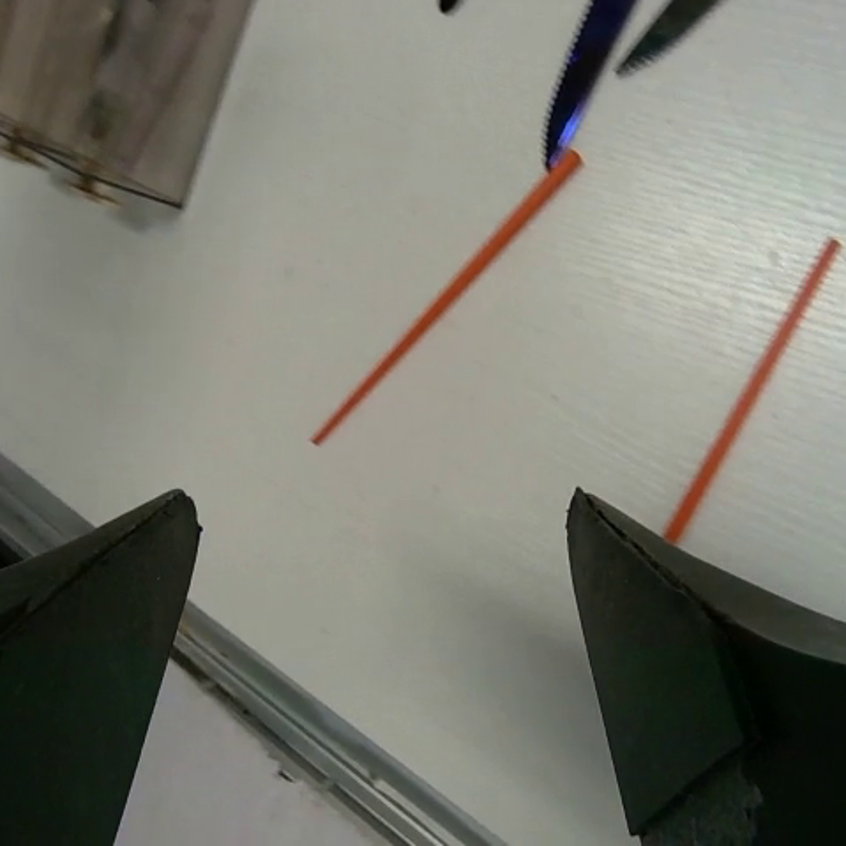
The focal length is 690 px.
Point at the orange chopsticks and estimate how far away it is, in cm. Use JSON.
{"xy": [445, 299], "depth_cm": 32.8}
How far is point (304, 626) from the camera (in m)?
0.372
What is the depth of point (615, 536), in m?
0.117
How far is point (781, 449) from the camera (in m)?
0.260
